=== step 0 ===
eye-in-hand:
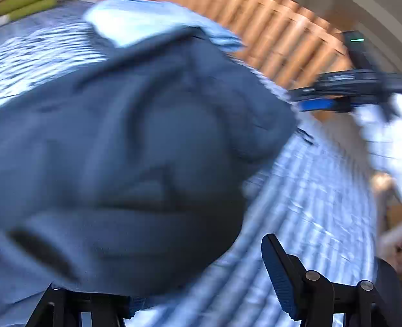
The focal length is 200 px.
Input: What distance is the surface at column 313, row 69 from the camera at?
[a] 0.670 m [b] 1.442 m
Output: a
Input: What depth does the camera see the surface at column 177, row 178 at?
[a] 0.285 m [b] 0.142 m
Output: b
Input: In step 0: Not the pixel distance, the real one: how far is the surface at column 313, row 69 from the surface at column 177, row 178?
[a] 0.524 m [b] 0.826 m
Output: b
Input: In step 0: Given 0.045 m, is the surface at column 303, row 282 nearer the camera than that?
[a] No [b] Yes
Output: a
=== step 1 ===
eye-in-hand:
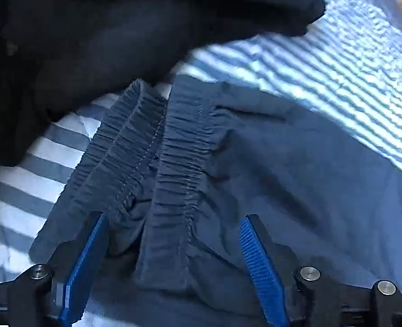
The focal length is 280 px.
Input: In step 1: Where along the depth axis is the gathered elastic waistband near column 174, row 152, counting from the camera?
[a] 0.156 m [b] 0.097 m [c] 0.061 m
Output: a
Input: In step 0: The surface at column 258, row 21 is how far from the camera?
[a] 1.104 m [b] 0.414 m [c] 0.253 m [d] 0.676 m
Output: d
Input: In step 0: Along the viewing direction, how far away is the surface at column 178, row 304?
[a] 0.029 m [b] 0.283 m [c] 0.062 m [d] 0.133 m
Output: d
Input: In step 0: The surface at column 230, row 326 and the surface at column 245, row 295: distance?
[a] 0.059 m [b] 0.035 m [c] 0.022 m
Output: b
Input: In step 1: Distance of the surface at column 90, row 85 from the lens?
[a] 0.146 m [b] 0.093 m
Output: a
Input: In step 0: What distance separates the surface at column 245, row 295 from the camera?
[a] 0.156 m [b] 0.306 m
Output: a
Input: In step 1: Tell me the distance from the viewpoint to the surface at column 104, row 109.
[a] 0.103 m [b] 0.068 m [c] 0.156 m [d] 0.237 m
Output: c
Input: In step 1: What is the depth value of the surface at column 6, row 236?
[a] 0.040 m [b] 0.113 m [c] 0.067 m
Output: b
